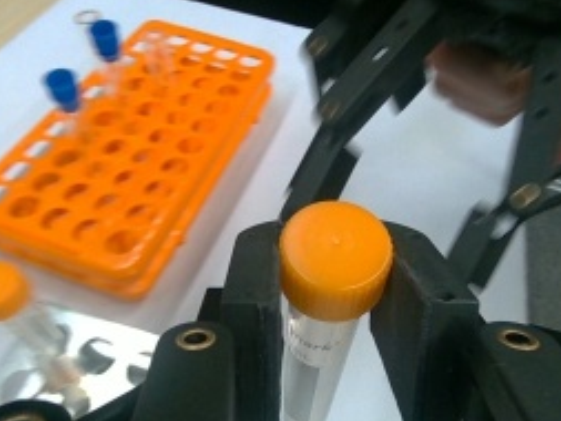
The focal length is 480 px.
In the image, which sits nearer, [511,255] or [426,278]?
[426,278]

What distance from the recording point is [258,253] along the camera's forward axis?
3.61 inches

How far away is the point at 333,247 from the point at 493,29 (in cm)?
9.8

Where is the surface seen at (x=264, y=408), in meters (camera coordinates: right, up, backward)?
(-0.003, -0.033, -0.080)

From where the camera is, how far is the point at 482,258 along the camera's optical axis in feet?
0.43

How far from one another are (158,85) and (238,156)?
0.08m

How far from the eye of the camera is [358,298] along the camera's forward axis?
0.09 m

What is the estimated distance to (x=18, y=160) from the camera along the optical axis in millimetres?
316

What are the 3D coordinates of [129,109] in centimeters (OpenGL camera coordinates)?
(-11.0, 7.3, -35.5)

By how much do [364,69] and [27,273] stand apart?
0.27 m

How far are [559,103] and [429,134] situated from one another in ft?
1.03

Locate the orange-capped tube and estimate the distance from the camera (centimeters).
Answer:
(324,298), 8.8 centimeters

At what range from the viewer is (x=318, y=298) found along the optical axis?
88 mm

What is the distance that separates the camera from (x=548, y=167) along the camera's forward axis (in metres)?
0.13

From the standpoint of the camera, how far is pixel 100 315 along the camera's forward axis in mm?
304

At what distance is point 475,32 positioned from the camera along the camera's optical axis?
0.15 metres

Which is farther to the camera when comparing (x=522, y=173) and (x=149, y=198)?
(x=149, y=198)

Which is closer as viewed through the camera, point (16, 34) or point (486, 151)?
point (486, 151)
